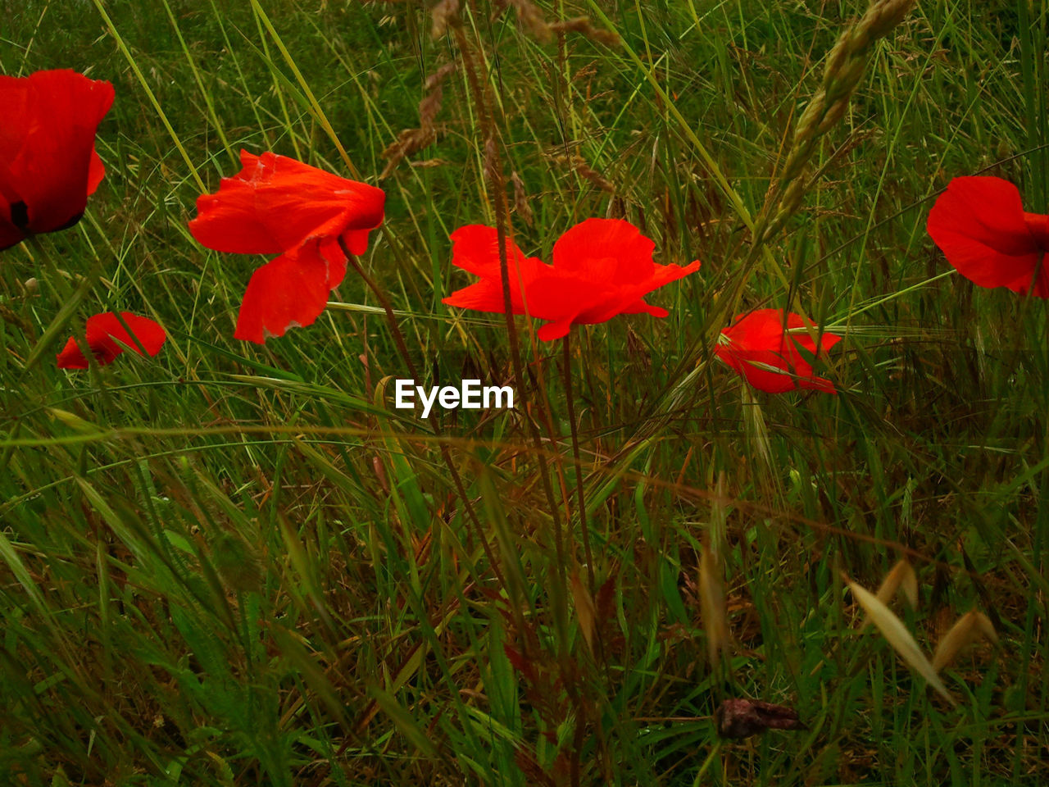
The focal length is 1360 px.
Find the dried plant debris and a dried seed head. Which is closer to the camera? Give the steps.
Dried plant debris: pixel (753, 718), depth ~ 37.5 cm
Dried seed head: pixel (714, 606), depth ~ 33.8 cm
Comparison: 33.8 < 37.5
Closer: dried seed head
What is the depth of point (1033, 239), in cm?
47.9
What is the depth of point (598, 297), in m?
0.439
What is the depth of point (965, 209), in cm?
48.0
